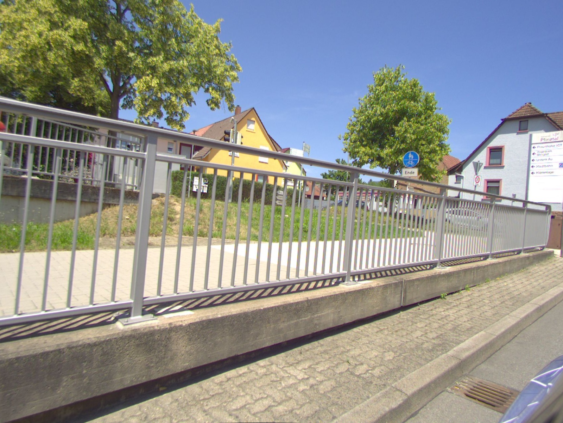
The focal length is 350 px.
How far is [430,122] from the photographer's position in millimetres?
18177

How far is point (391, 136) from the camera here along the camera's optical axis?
18.3m

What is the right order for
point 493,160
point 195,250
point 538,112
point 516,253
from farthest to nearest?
point 493,160 → point 538,112 → point 516,253 → point 195,250

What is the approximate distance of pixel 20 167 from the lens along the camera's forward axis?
19.8 ft

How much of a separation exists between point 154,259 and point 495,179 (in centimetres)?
3403

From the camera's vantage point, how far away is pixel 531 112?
30.0 m

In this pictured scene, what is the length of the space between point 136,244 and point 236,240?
209 cm

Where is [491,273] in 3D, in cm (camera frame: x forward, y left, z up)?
(682, -392, -111)

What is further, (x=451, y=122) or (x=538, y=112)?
(x=538, y=112)

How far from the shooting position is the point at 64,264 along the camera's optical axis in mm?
4131

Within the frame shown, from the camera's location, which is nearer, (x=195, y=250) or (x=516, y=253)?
(x=195, y=250)

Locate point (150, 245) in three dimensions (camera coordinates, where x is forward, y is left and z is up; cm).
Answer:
(618, 238, -60)

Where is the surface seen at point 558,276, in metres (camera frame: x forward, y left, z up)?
(7.67, -5.76, -1.30)

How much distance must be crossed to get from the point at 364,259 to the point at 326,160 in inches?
115

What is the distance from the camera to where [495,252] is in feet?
25.1

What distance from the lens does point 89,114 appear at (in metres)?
2.07

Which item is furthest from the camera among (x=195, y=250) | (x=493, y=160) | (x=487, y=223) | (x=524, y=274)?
(x=493, y=160)

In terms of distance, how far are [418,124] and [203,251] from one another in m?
14.0

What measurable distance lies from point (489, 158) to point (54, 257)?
35306 mm

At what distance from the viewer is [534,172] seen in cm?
1158

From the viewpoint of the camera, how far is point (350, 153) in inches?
810

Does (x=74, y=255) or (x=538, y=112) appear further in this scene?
(x=538, y=112)

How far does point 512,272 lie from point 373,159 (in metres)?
13.5
